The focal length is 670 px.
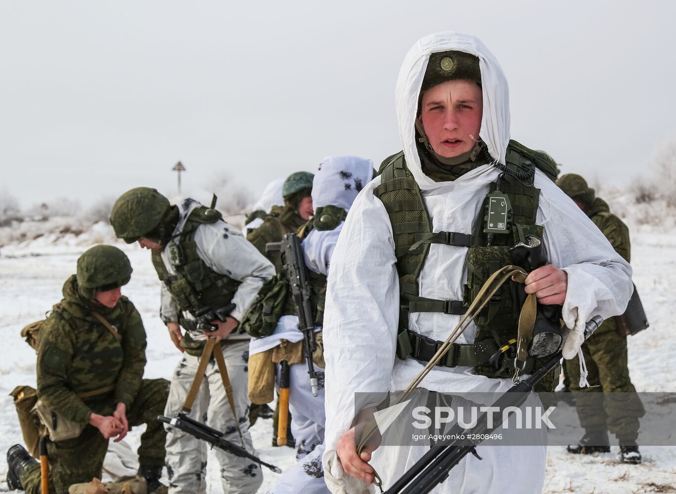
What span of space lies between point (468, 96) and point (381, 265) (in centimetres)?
58

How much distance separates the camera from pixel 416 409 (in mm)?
2041

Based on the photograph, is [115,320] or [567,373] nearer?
[115,320]

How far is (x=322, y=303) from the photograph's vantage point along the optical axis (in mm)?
3699

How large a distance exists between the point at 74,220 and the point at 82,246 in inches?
534

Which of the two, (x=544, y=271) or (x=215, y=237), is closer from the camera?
(x=544, y=271)

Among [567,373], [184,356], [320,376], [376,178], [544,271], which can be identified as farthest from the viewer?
[567,373]

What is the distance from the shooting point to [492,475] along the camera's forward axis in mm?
1955

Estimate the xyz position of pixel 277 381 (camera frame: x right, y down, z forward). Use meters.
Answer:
(-0.35, 0.78, 3.87)

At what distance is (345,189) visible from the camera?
387cm

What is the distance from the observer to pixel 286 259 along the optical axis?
3.91 metres

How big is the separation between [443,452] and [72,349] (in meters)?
3.19

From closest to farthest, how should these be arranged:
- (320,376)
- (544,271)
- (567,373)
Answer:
(544,271) < (320,376) < (567,373)

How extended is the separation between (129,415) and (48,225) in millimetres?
37306

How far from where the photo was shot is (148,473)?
15.1 feet

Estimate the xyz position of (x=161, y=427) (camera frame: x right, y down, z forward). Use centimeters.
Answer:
(-122, 125, 464)

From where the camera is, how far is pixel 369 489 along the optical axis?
80.3 inches

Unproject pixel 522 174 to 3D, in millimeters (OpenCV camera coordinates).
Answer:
(559, -219, 2029)

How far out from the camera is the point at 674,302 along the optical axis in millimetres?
10000

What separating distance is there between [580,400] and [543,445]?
3.36 m

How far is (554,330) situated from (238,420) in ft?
9.20

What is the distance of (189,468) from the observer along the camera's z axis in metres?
4.20

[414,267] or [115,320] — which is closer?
[414,267]
